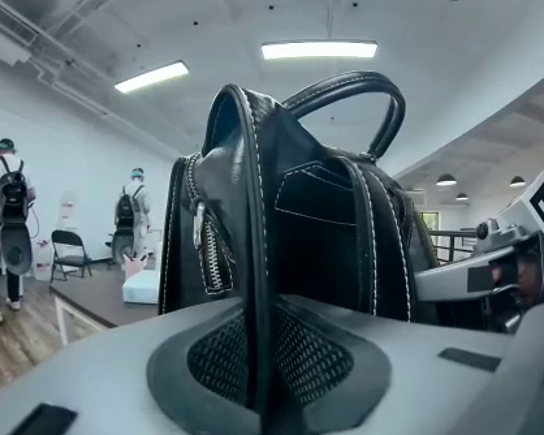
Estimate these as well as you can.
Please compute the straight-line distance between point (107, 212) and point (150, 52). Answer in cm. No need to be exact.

319

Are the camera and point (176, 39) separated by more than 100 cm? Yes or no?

yes

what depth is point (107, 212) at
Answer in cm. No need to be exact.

331

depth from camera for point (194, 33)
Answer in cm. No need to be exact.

203

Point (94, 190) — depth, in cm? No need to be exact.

299

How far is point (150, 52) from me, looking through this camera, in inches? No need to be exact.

88

